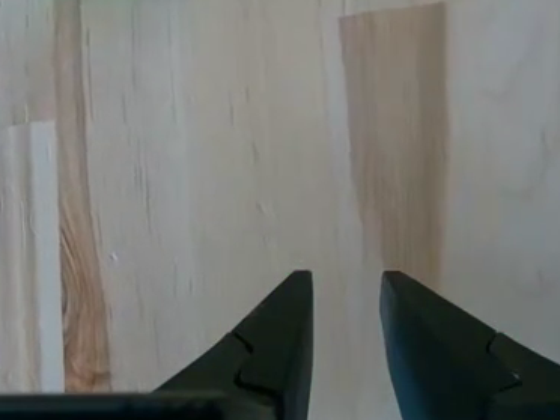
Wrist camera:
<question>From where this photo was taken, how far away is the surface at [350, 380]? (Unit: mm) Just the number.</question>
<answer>133</answer>
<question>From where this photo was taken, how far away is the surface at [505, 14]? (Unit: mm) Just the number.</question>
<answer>133</answer>
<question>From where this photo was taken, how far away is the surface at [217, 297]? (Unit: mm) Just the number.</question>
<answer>144</answer>
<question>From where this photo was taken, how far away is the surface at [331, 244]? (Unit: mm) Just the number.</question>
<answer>138</answer>
